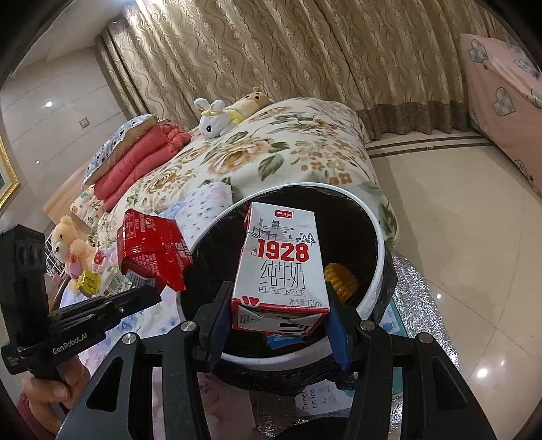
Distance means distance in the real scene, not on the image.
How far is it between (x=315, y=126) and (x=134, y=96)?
5.927 ft

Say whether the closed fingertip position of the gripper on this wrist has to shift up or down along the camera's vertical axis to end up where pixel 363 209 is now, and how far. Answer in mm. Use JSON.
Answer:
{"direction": "up", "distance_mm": 58}

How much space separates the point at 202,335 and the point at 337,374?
0.13 m

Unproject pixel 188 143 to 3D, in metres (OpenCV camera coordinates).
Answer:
(-0.530, -0.543, 1.110)

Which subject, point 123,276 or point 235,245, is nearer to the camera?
point 235,245

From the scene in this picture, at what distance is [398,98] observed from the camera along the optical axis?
103.0cm

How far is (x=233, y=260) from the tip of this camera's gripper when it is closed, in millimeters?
149

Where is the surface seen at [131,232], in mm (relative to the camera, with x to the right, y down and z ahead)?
(-118, 0, 141)

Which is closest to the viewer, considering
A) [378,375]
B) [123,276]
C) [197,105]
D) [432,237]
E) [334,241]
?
[378,375]

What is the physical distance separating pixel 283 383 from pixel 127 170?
3.647 ft

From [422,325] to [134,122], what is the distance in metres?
1.29

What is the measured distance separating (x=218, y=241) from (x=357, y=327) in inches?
8.20

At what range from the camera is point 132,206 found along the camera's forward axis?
67.3 cm

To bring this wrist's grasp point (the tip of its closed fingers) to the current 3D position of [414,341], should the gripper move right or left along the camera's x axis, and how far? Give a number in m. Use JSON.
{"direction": "right", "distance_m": 0.057}

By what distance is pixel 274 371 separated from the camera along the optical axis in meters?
0.13

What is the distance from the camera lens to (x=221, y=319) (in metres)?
0.09

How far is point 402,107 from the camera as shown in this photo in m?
1.07

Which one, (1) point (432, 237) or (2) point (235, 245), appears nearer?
(2) point (235, 245)

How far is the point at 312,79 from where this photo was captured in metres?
1.09

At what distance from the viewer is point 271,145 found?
0.45 m

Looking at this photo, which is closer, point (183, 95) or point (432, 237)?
point (432, 237)

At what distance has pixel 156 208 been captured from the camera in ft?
1.89

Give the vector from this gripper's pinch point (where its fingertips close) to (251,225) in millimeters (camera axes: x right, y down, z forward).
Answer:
(-16, -41, 1)

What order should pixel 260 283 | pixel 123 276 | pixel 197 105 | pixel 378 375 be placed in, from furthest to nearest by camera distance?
1. pixel 197 105
2. pixel 123 276
3. pixel 260 283
4. pixel 378 375

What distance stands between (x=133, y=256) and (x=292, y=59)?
149.5cm

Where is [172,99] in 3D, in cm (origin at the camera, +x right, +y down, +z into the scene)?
(-84.6, -108.9, 130.0)

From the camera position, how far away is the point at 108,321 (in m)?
0.10
